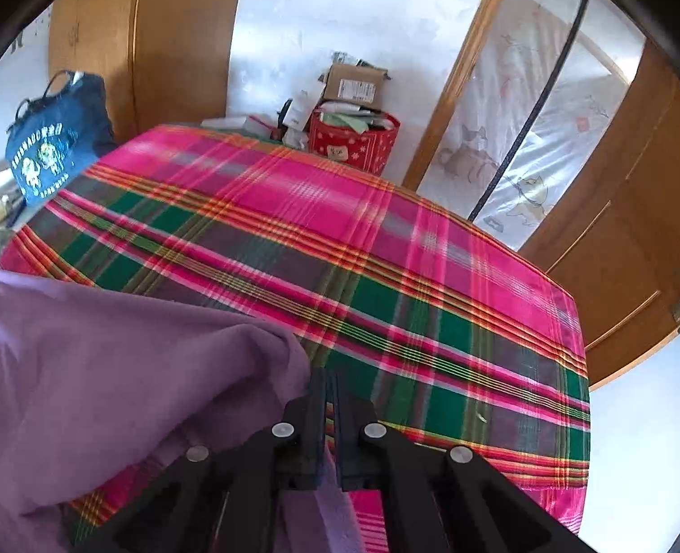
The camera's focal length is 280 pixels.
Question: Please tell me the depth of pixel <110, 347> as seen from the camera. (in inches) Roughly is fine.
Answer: Approx. 5 in

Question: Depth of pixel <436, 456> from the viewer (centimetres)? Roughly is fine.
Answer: Approx. 6 cm

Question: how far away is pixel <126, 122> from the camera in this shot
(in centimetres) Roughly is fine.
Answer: Approx. 60 cm

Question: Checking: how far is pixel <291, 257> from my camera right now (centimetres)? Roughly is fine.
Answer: Approx. 23 cm

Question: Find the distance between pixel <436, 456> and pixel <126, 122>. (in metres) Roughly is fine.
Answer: Approx. 1.08 m

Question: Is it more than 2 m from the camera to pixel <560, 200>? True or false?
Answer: False

